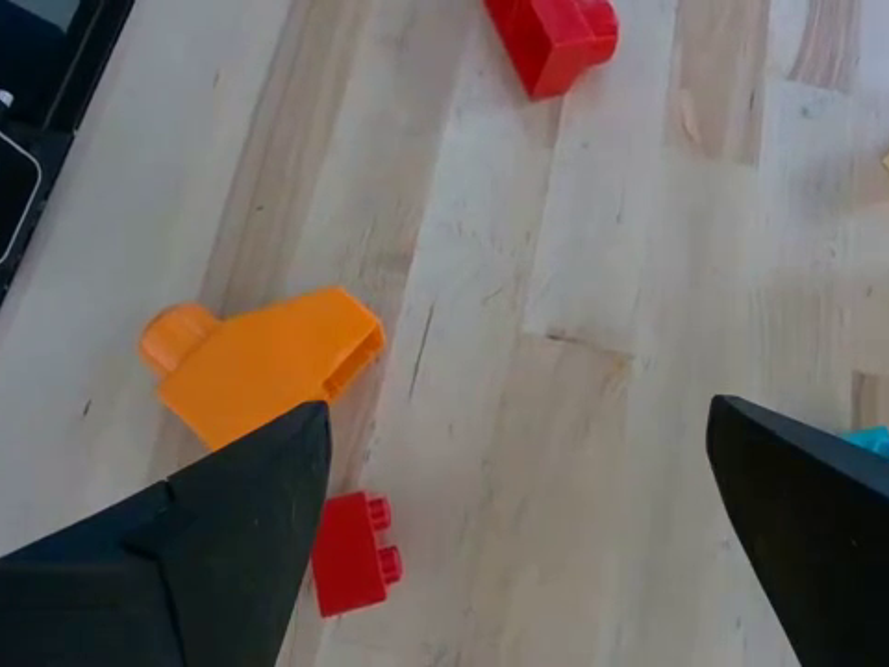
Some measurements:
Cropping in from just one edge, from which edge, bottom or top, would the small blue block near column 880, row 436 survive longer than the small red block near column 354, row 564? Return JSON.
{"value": "bottom"}

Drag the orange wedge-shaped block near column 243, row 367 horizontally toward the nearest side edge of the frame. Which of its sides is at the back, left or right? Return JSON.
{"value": "right"}

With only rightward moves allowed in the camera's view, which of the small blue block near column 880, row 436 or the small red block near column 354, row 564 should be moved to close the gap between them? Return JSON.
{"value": "the small red block"}

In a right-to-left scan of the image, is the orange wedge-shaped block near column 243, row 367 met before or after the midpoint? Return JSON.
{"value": "after"}

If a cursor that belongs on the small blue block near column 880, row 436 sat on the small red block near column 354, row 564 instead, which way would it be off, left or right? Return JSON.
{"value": "left"}

